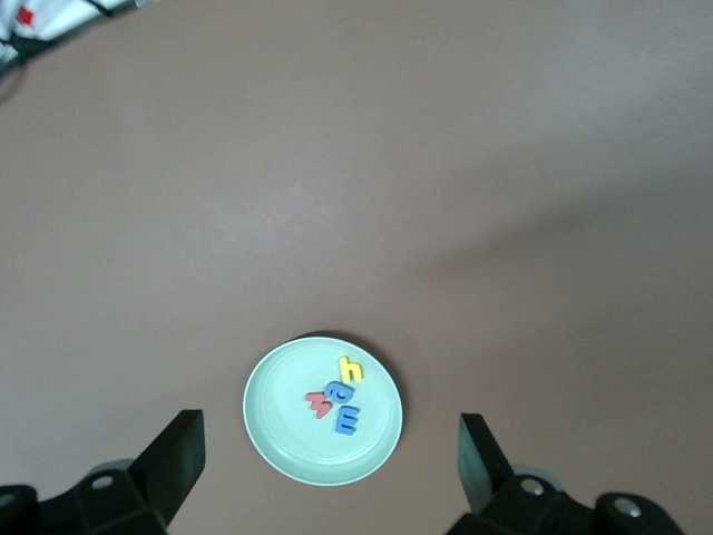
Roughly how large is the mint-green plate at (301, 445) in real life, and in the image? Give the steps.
Physical size ≈ 19.9 cm
Edge pixels: (243, 411), (401, 411)
Size in pixels = 401 - 243 = 158 px
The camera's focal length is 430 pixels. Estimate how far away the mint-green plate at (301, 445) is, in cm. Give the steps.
Depth = focal length × physical size / size in pixels = 430 × 19.9 / 158 = 54.2 cm
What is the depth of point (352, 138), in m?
0.50
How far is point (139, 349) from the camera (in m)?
0.57
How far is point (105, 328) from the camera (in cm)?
56.8
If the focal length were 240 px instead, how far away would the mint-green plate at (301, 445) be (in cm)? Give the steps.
Depth = focal length × physical size / size in pixels = 240 × 19.9 / 158 = 30.2 cm
